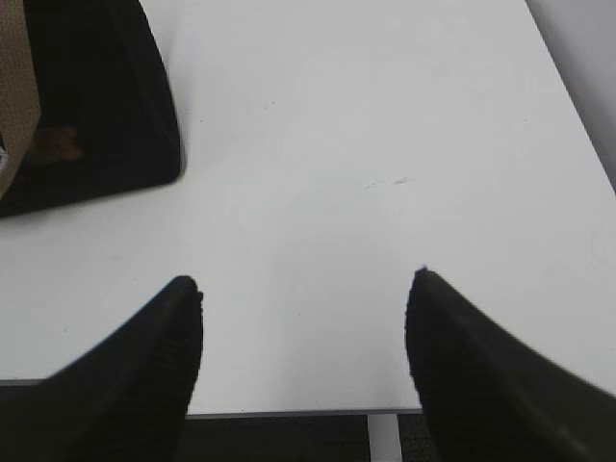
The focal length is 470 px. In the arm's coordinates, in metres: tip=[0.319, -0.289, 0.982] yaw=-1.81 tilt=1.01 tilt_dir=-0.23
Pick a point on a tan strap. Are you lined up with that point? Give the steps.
Tan strap: at (20, 111)
Going straight down, the gripper lands at: (306, 441)
Gap right in the picture ~ -0.182 m
Gap up in the picture ~ 0.184 m
Picture right, in the arm's axes = (cos(yaw), sin(yaw)) = (cos(-1.81), sin(-1.81)) = (-0.237, -0.972)
Picture up, in the arm's axes = (-sin(yaw), cos(yaw)) = (0.972, -0.237)
Move = gap right * picture right + gap up * picture up = -0.182 * (-0.237, -0.972) + 0.184 * (0.972, -0.237) = (0.222, 0.133) m
Goal = tip + move = (0.319, -0.289) + (0.222, 0.133) = (0.541, -0.156) m
Distance to move = sqrt(0.222**2 + 0.133**2) = 0.259 m
Lined up (within 0.02 m)? 0.259 >= 0.02, so no
